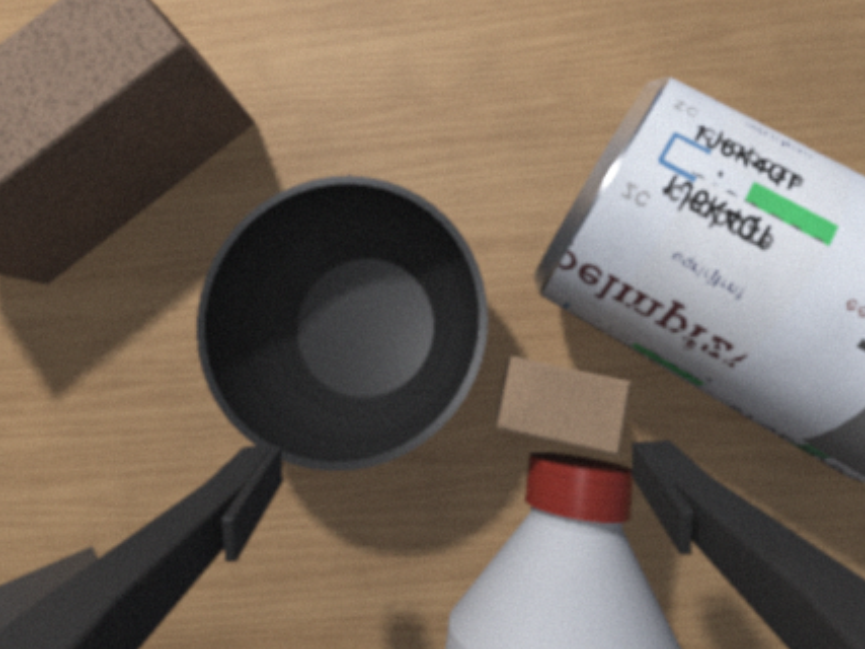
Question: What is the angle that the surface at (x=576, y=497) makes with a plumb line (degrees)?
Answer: 79 deg

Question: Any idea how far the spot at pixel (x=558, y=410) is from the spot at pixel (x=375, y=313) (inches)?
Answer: 3 in

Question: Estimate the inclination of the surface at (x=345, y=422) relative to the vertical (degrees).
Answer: 39 deg

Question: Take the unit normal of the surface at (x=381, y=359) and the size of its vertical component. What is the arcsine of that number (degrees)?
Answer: 90 deg

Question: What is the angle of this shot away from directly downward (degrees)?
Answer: 8 deg

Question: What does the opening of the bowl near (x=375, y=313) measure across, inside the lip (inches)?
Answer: 3 in

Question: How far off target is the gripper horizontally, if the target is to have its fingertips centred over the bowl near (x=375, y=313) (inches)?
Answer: 2 in

